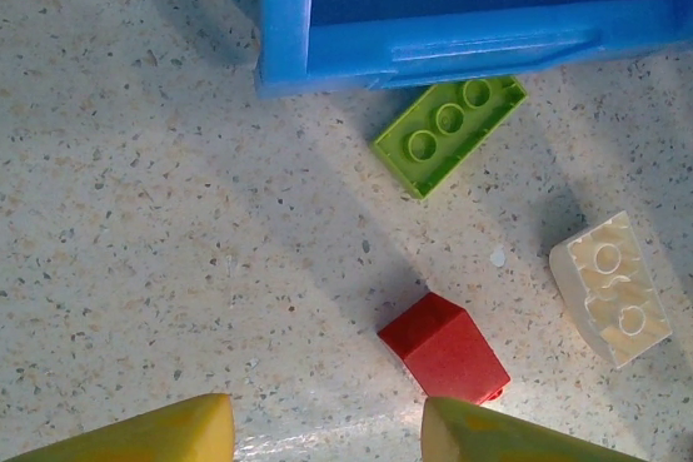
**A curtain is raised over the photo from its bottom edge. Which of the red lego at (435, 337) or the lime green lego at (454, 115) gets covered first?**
the red lego

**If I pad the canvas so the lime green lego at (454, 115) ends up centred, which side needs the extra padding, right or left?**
right

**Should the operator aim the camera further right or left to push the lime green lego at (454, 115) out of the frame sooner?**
left

